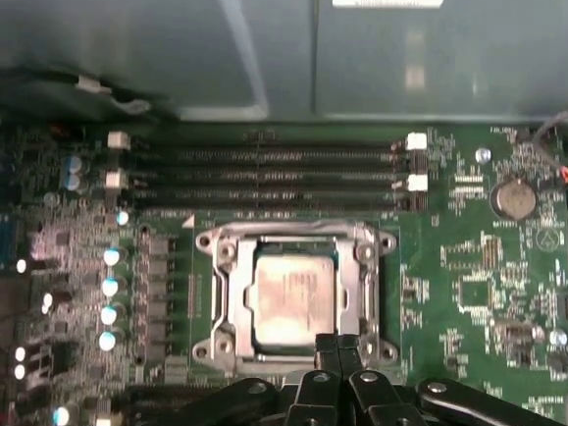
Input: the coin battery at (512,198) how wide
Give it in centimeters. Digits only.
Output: 2.3
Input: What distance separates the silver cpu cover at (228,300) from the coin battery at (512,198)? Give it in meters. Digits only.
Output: 0.153
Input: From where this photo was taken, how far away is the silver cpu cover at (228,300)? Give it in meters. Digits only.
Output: 0.194
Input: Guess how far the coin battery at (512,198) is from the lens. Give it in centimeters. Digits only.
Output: 19.8
